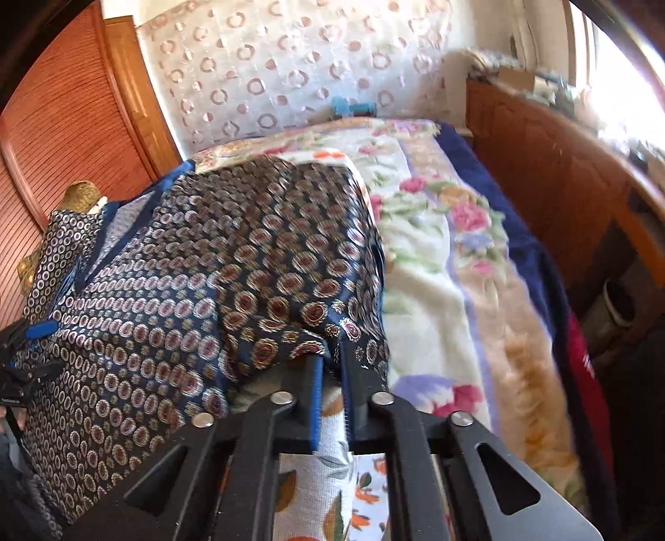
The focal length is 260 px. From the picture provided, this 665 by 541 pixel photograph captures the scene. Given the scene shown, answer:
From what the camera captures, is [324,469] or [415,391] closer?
[324,469]

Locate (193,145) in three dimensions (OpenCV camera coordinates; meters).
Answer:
(-1.173, -1.170, 1.745)

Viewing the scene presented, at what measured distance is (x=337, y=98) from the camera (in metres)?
1.49

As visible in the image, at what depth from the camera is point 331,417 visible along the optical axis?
0.457 ft

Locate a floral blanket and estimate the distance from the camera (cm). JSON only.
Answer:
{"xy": [437, 291], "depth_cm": 41.9}

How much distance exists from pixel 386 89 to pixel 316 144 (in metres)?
0.96

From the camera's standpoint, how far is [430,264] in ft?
1.51

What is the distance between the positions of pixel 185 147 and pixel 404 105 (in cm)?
179.7

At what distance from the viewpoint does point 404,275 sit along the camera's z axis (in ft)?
1.46

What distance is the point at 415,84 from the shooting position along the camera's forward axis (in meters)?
1.30

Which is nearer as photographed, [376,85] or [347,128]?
[347,128]

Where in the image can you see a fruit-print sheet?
(324,479)

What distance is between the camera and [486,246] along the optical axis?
1.536 feet

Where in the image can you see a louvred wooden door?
(62,125)

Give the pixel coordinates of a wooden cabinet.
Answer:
(561, 174)

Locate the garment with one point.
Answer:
[229,270]

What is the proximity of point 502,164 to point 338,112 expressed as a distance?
111.3cm

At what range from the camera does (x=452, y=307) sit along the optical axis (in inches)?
15.65

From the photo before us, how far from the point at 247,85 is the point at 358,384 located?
2.06m

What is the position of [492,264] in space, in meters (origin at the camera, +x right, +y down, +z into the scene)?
(0.317, -0.036, 0.434)

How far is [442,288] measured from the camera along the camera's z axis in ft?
1.38

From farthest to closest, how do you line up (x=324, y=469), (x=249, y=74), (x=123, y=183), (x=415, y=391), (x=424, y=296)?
(x=249, y=74) > (x=123, y=183) > (x=424, y=296) > (x=415, y=391) > (x=324, y=469)
